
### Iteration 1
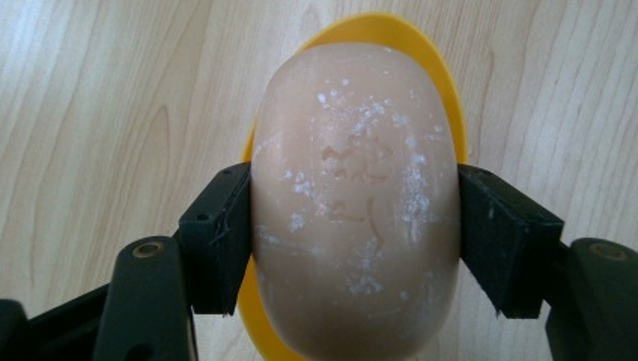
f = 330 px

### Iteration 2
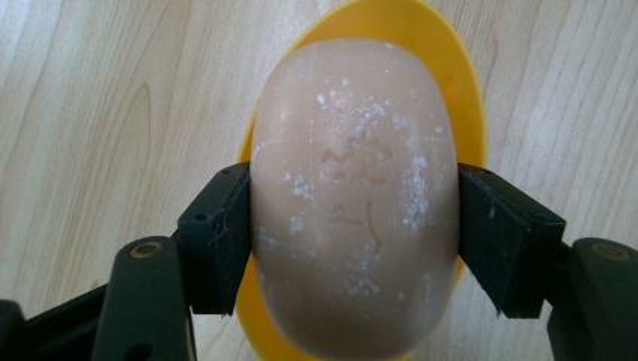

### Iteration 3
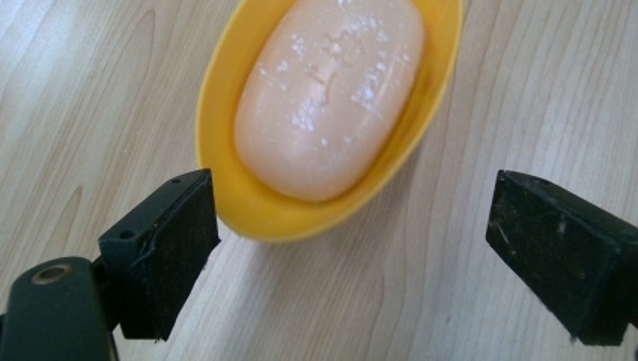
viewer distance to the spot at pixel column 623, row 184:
16.0 cm
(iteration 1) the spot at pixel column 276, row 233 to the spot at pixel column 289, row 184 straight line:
1.1 cm
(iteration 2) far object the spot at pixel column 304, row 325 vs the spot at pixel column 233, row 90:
the spot at pixel column 233, row 90
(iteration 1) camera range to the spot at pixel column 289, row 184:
7.2 cm
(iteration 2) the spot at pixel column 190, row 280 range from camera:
6.8 cm
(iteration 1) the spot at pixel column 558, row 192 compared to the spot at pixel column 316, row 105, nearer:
the spot at pixel column 316, row 105
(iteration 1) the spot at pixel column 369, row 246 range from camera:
6.8 cm
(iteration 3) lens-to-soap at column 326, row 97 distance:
12.5 cm
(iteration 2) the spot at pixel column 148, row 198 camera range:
15.7 cm
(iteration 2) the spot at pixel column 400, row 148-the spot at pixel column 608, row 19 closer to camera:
the spot at pixel column 400, row 148
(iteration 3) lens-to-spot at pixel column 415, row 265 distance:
15.4 cm
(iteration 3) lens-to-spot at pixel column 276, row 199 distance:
13.8 cm
